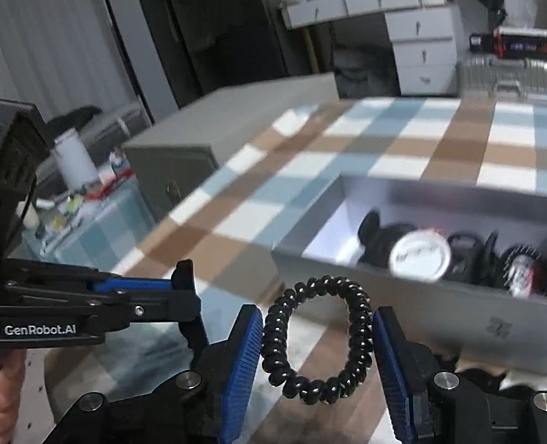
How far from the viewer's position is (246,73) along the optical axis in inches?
85.27

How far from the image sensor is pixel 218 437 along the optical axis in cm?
6.6

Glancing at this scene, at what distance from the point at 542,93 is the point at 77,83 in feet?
11.648

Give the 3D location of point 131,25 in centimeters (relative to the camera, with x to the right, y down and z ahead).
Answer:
(-136.0, -177.4, 253.8)

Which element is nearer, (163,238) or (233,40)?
(163,238)

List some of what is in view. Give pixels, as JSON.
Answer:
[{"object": "black coiled bracelet", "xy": [316, 340]}]

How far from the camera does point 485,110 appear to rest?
0.437m

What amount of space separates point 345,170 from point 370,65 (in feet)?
5.682

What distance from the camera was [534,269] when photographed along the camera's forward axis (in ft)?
0.584

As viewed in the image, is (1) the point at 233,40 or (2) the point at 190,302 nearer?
(2) the point at 190,302

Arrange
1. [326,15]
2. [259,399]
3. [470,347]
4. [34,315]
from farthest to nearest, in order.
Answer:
[326,15]
[259,399]
[470,347]
[34,315]

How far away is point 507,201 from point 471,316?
9.6 centimetres

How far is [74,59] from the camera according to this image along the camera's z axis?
8.502 feet

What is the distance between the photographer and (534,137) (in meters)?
0.335

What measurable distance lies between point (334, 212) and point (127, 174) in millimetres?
927

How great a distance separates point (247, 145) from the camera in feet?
1.806

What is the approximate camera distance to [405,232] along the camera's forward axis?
0.772 ft

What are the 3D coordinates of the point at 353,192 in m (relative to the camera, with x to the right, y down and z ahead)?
(0.064, -0.024, 0.268)
